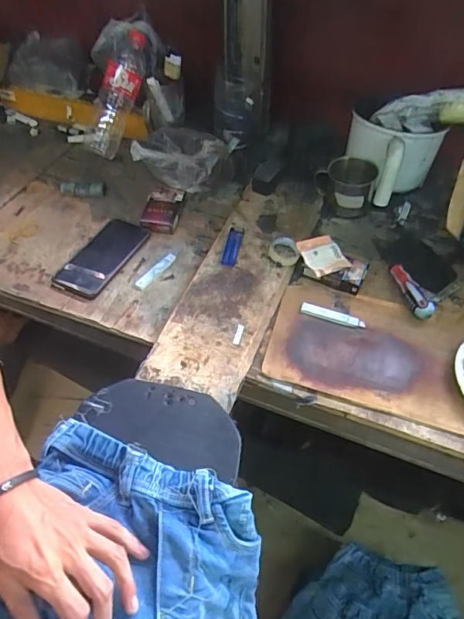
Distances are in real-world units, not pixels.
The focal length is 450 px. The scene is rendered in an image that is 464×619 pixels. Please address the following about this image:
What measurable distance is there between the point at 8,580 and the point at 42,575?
0.148 feet

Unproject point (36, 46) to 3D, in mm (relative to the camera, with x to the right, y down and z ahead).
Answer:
(-404, -545, 929)

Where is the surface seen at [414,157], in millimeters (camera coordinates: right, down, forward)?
(305, -255, 752)

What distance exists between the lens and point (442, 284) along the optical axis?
2.286ft

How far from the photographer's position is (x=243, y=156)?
86.6 centimetres

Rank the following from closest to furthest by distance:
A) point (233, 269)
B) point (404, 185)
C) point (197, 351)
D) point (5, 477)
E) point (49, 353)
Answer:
1. point (5, 477)
2. point (197, 351)
3. point (233, 269)
4. point (404, 185)
5. point (49, 353)

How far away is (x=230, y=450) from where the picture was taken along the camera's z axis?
0.497 meters

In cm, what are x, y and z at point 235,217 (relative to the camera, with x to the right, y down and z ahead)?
(0.6, -15.2, 74.3)

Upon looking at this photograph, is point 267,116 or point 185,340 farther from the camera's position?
point 267,116

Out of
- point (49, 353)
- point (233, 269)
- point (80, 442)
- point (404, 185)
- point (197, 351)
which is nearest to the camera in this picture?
point (80, 442)

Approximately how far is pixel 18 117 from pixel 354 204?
71.3cm

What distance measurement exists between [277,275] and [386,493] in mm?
832

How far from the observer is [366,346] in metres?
0.626

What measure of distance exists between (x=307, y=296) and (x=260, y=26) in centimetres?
48.3

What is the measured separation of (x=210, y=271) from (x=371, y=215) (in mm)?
310

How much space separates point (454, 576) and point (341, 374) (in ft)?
3.042

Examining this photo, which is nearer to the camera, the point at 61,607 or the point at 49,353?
the point at 61,607

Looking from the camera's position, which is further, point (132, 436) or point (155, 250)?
point (155, 250)

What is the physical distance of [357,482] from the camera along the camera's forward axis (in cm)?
121.9

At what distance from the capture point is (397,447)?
604 millimetres

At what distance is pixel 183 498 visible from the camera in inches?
17.83

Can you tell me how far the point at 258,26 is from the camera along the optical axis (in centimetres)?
77.9

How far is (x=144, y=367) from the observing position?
574 mm
